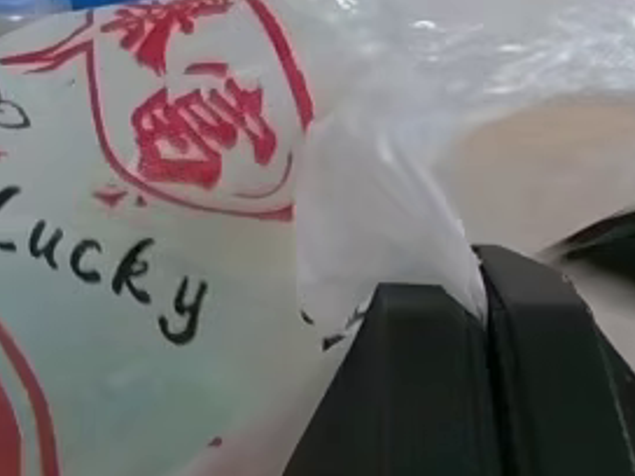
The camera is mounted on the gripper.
Estimate, in the real 3D scene, the distance from point <449, 101> to point <384, 297>. Report lengths in mm. No need to be exact. Approximately 46mm.
Estimate, in the real 3D scene, the distance from point <136, 176> to point <85, 68>. Report lengths in mm. No need to be exact. Approximately 25mm.
Estimate, in the real 3D scene, the distance from point <449, 341> to point <75, 54>. Report lengths in mm. No need to be exact. Approximately 104mm.
checking depth order, point <356, 388> or point <85, 68> nearer the camera? I'd say point <356, 388>.
